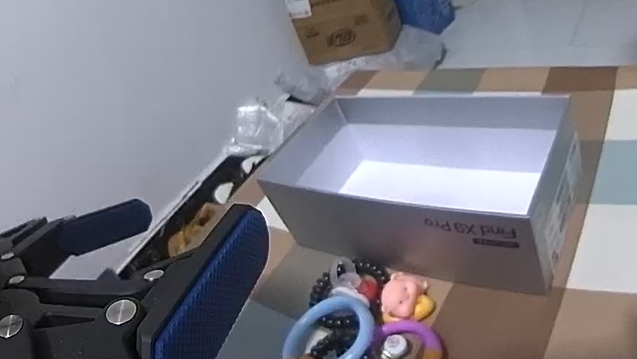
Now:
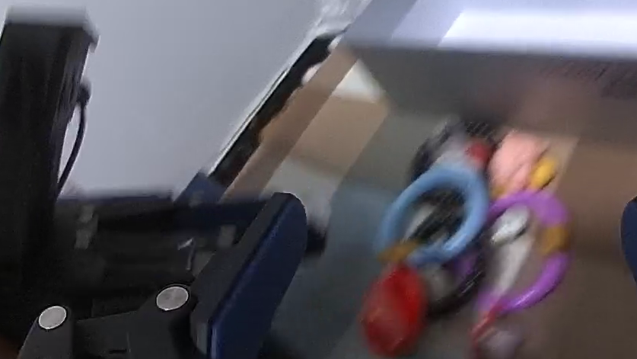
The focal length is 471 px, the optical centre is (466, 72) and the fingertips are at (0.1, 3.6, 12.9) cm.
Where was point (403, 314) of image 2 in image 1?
out of view
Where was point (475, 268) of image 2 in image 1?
out of view
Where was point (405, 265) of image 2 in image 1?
out of view
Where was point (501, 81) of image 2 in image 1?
[391, 226]
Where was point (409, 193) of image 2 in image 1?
[309, 316]
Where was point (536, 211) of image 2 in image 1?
[417, 338]
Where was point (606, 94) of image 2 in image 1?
[477, 244]
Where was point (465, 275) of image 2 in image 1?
out of view
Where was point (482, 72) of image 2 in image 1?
[375, 217]
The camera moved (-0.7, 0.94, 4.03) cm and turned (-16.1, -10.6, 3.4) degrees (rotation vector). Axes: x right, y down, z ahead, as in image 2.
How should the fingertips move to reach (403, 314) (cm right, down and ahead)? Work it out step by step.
Match in image 1: out of view, so can't triangulate
Depth ~ 16.5 cm
Right of the camera ~ -2.4 cm
Down from the camera ~ 9.4 cm
From the fingertips = (right, down, depth) - fingertips = (-2.4, 9.4, 16.5) - (0.1, 3.6, 12.9) = (-2.5, 5.8, 3.6) cm
Between the fingers? no
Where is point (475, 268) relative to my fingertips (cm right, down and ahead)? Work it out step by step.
Match in image 1: out of view, so can't triangulate
Depth ~ 16.9 cm
Right of the camera ~ 0.3 cm
Down from the camera ~ 7.5 cm
From the fingertips = (right, down, depth) - fingertips = (0.3, 7.5, 16.9) - (0.1, 3.6, 12.9) = (0.2, 3.9, 4.0) cm
Between the fingers? no
